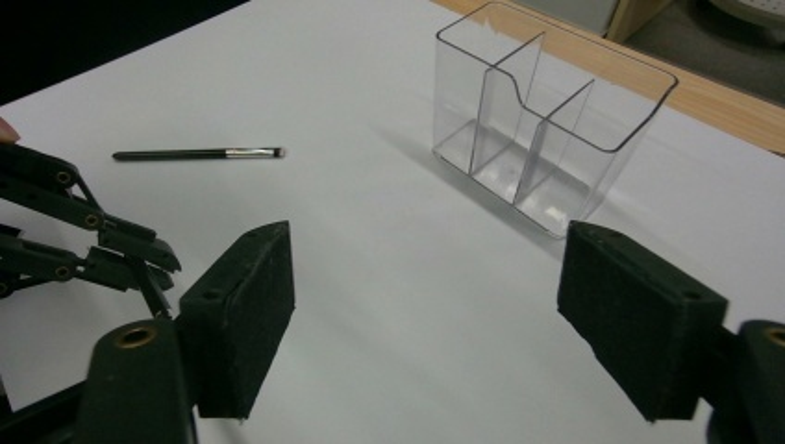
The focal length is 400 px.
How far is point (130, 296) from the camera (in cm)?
26.5
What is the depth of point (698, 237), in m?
0.272
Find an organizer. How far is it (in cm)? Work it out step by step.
Location: (535, 78)
Edge pixels: (478, 182), (573, 33)
Apparent size = √((573 - 478)² + (182 - 33)²) = 177 px
True size ≈ 11.3 cm
Distance = focal length · true size / apparent size = 400 · 11.3 / 177 = 25.5 cm
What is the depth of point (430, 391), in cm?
22.4
